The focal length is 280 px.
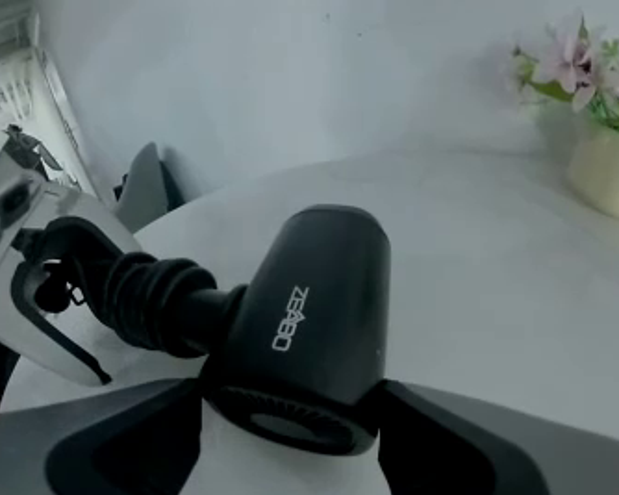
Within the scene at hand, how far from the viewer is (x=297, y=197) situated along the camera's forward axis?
1.133 ft

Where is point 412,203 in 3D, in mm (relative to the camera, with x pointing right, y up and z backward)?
(108, 46, -285)

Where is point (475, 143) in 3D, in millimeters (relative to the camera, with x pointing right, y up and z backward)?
(252, 155, -378)

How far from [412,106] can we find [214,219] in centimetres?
34.9

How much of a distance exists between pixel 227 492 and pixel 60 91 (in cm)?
312.0

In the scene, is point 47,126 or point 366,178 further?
point 47,126

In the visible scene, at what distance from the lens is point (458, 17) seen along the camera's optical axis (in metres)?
0.288

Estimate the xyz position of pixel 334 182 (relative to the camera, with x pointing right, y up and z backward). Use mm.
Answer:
(33, 85, -362)

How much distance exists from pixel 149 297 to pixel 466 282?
0.197m

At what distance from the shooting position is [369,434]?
0.257ft

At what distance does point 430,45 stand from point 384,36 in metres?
0.074

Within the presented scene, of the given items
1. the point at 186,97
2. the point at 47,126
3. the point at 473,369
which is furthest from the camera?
the point at 47,126

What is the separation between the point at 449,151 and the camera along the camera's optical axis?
0.383 metres

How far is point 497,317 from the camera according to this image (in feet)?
0.519

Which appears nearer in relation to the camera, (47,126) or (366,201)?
(366,201)

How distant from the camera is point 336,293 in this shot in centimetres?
10.0

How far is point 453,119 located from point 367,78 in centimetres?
15.4

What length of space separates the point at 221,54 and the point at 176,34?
206mm

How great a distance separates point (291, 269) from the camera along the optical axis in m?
0.105

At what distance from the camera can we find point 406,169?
35.6cm

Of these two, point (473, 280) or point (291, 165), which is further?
point (291, 165)

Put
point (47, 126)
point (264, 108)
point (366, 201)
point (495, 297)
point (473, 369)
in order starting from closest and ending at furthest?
1. point (473, 369)
2. point (495, 297)
3. point (366, 201)
4. point (264, 108)
5. point (47, 126)

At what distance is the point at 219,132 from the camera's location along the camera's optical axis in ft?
2.450
